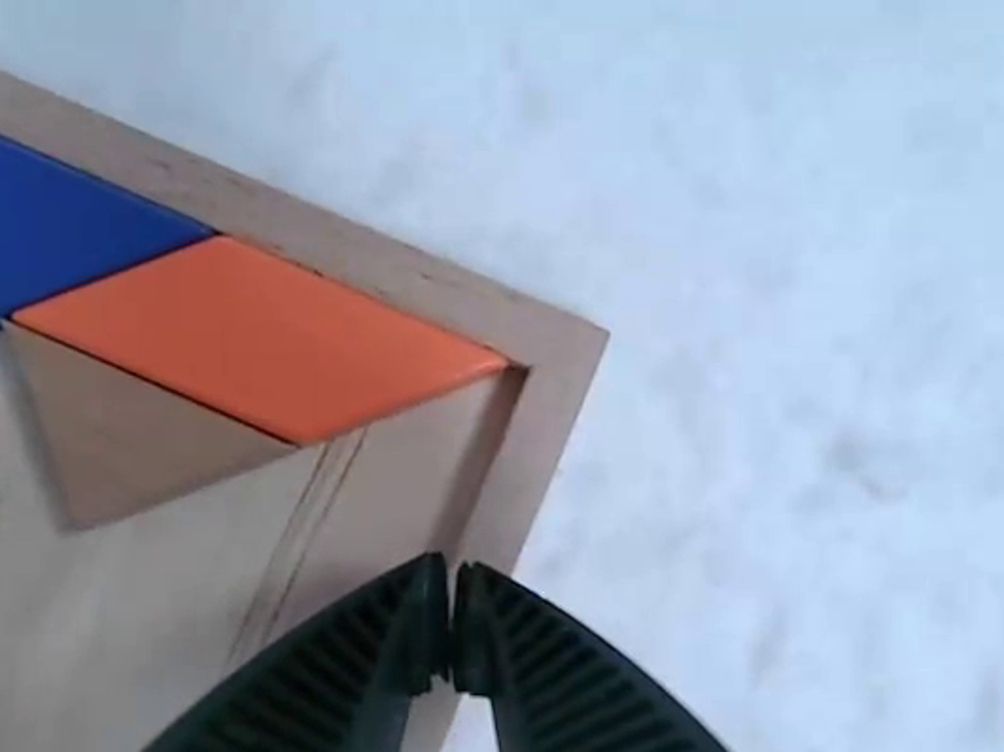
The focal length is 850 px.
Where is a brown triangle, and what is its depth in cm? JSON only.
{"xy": [131, 444], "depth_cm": 12.8}
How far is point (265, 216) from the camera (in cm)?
12.9
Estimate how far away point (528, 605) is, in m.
0.112
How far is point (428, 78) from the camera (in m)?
0.137
